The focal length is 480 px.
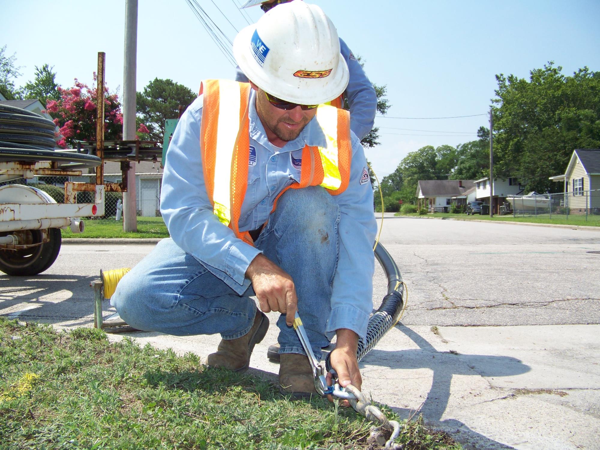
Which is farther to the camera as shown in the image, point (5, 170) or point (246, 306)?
point (5, 170)

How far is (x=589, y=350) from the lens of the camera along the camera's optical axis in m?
2.69

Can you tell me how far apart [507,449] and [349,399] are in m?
0.55

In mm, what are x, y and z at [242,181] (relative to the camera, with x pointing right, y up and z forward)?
(-238, 179, 1990)

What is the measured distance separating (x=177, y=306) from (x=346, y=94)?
2.15 m

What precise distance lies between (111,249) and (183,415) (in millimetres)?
7354

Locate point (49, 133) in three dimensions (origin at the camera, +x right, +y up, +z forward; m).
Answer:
(-2.55, 0.93, 4.91)

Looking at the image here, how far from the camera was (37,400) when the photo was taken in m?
1.76

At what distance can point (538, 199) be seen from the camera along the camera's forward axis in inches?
1411

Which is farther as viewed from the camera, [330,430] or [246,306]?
[246,306]

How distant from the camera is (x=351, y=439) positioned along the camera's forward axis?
61.1 inches

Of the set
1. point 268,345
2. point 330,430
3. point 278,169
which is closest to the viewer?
point 330,430

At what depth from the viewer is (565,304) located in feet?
12.5

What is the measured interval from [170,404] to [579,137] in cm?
5636

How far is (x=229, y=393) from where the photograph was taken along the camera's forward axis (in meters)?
1.90

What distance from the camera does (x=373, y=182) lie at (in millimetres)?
3756

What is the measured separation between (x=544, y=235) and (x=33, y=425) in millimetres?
13141

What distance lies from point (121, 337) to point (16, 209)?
2.08m

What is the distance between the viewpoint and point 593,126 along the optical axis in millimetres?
49156

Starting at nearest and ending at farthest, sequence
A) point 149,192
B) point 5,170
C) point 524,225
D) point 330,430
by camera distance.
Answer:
point 330,430 < point 5,170 < point 524,225 < point 149,192

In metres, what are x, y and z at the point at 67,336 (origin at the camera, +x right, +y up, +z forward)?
(-1.27, -0.60, 2.62)

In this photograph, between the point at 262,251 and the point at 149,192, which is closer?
the point at 262,251

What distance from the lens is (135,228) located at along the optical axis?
11445 millimetres
